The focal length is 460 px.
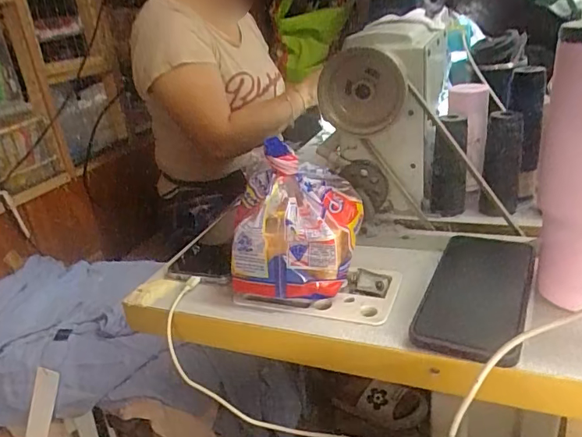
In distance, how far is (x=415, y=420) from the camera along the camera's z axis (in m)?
1.021

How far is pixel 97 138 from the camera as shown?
43.88 inches

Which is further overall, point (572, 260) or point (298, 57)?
point (298, 57)

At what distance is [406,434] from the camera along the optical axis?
1030 mm

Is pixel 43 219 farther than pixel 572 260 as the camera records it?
Yes

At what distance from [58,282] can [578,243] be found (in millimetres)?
897

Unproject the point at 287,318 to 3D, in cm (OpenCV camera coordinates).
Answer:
(-0.3, 9.0, 41.9)

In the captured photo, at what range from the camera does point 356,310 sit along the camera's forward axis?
1.365ft

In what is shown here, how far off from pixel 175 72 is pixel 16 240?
49.4cm

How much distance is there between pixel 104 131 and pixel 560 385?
41.50 inches

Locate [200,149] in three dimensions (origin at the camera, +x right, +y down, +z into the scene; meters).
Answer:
(-0.181, -0.139, 0.933)

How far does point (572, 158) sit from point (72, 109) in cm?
110.9

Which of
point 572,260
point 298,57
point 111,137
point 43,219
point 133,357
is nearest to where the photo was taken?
point 572,260

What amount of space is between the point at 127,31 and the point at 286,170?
69.0 centimetres

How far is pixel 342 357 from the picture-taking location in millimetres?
390

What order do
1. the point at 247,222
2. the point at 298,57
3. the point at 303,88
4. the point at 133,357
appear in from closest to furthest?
1. the point at 247,222
2. the point at 133,357
3. the point at 303,88
4. the point at 298,57

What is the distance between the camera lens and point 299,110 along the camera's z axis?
0.939 meters

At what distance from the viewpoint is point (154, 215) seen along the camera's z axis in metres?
1.090

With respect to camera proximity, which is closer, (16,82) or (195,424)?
(195,424)

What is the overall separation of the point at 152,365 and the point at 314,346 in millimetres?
445

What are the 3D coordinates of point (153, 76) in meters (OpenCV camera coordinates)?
(-0.244, -0.251, 0.824)

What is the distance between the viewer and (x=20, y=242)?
0.942 m

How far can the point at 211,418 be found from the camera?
84.3 cm
